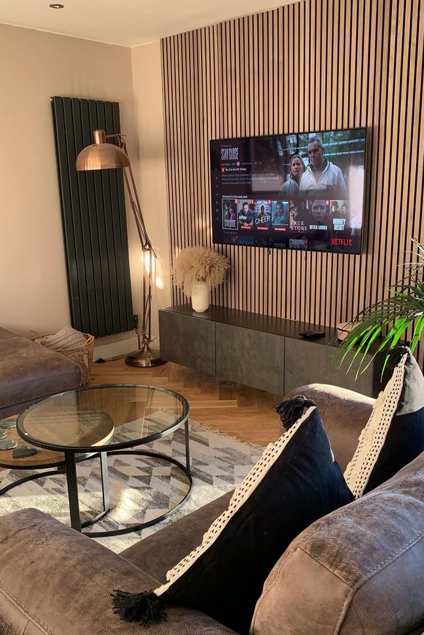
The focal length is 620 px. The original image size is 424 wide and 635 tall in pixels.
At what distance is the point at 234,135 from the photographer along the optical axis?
4377 mm

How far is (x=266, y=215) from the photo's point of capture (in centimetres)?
418

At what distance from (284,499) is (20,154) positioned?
3.97 m

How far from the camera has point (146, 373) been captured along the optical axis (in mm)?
4794

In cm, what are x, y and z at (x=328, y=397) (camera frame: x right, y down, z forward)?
(42, 29, 222)

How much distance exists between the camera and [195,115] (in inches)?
182

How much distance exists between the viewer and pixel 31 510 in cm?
152

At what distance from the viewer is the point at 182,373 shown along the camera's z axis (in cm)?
476

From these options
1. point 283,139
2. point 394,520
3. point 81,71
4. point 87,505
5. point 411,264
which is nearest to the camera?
point 394,520

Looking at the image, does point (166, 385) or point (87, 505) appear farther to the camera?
point (166, 385)

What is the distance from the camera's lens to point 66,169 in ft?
15.4

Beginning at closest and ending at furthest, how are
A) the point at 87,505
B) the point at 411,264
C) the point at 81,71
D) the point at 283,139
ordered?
the point at 87,505 < the point at 411,264 < the point at 283,139 < the point at 81,71

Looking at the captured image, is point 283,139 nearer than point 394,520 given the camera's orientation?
No

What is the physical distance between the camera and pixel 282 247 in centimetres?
414

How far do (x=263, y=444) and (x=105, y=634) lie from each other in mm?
2447

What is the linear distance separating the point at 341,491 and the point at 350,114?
9.71ft

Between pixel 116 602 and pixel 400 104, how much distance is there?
3136mm

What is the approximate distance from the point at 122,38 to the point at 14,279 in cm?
198

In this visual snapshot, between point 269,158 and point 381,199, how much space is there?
2.80 feet

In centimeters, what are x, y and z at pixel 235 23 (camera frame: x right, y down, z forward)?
(16, -196, 419)

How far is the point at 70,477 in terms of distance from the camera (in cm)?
242

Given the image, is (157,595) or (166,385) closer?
(157,595)

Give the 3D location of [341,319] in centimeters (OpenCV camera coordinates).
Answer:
(83, 2, 396)
